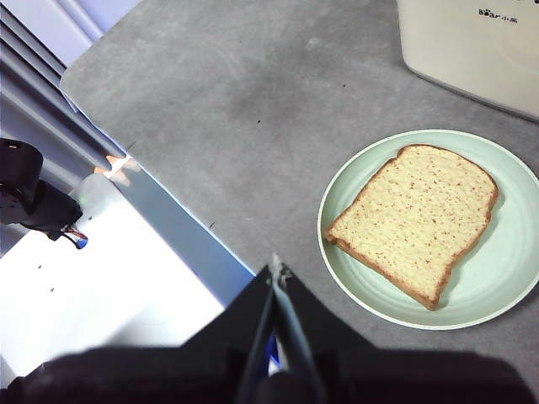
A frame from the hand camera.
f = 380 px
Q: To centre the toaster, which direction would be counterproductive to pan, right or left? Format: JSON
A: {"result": "left"}
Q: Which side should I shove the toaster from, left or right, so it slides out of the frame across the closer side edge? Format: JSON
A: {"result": "left"}
